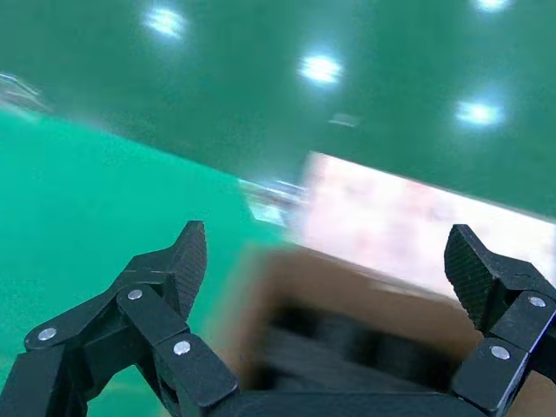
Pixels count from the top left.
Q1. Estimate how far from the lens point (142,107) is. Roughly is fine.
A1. approximately 67 centimetres

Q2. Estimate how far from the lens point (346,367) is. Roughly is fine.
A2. approximately 47 centimetres

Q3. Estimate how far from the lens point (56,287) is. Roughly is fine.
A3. approximately 54 centimetres

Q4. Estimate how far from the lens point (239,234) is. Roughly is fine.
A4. approximately 56 centimetres

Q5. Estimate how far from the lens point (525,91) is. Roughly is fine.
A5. approximately 63 centimetres

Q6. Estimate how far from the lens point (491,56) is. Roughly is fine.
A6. approximately 66 centimetres

